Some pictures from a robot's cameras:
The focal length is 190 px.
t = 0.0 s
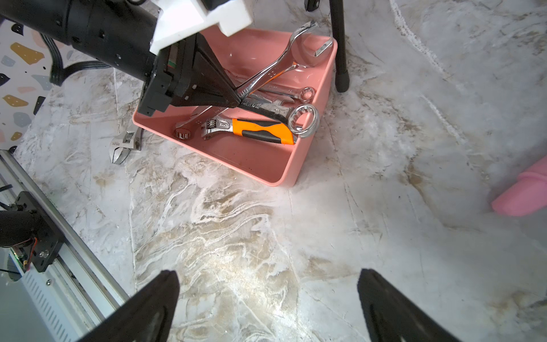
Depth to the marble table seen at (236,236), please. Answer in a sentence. Looking through the camera, the marble table seen at (236,236) is about 268 mm away.
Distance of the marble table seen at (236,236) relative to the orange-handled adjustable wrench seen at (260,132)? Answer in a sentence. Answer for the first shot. The marble table seen at (236,236) lies at a distance from the orange-handled adjustable wrench seen at (260,132) of about 141 mm.
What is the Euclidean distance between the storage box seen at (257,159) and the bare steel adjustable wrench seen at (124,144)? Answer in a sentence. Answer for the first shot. Going straight from the storage box seen at (257,159) to the bare steel adjustable wrench seen at (124,144) covers 270 mm.
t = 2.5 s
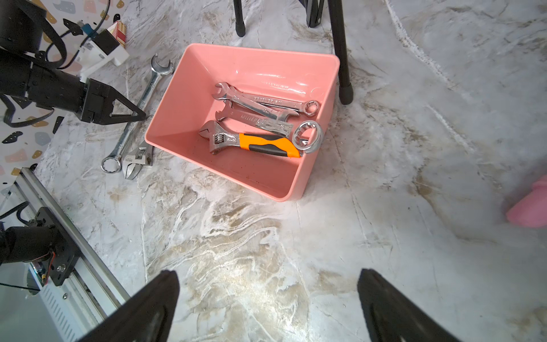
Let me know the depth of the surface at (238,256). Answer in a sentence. The distance between the lens and the surface at (238,256) is 272 mm.
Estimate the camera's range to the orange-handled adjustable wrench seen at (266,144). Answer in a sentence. The camera is separated from the orange-handled adjustable wrench seen at (266,144) by 280 mm.
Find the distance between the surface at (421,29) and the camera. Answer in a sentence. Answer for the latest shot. The distance between the lens and the surface at (421,29) is 261 mm.
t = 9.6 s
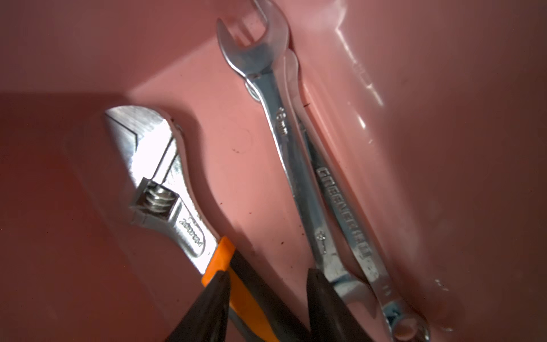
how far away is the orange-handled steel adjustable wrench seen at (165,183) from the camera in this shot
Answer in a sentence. Looking through the camera, the orange-handled steel adjustable wrench seen at (165,183) is about 99 mm away.
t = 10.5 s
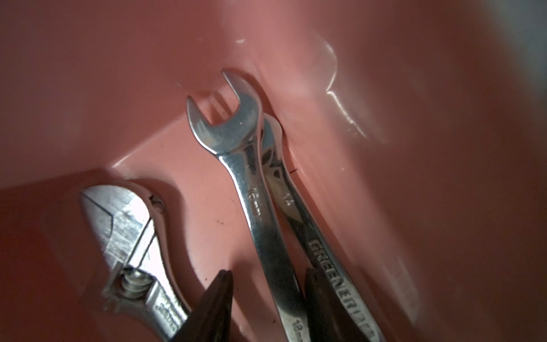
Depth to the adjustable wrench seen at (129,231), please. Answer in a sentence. From where the picture was taken, the adjustable wrench seen at (129,231) is about 91 mm away.
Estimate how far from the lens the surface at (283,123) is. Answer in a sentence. The z-distance from the camera to the surface at (283,123) is 93 mm.
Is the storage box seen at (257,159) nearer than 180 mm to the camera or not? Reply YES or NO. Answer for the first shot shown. NO
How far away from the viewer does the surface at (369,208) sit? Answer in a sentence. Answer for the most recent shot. Looking through the camera, the surface at (369,208) is about 95 mm away.
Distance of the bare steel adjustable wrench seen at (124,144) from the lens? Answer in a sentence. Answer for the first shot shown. The camera depth at the bare steel adjustable wrench seen at (124,144) is 361 mm.
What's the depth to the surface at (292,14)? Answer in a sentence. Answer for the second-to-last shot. The distance between the lens and the surface at (292,14) is 100 mm.
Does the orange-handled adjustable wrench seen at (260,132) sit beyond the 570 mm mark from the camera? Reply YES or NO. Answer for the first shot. NO
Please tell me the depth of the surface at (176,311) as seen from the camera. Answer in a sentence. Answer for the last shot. Relative to the camera, the surface at (176,311) sits at a depth of 89 mm.
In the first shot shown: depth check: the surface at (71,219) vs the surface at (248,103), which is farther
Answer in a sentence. As for the surface at (71,219) and the surface at (248,103), the farther away is the surface at (71,219).
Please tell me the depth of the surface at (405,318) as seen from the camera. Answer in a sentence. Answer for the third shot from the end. The camera is separated from the surface at (405,318) by 66 mm.
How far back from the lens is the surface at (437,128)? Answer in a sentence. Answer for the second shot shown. Judging by eye, the surface at (437,128) is 226 mm from the camera.
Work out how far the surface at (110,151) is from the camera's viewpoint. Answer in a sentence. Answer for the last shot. The distance from the camera to the surface at (110,151) is 92 mm.
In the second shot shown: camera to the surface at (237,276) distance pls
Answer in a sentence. Seen from the camera, the surface at (237,276) lies at a depth of 265 mm.
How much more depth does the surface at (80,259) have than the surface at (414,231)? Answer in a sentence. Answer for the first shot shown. Subtracting the depth of the surface at (414,231) from that of the surface at (80,259) gives 143 mm.
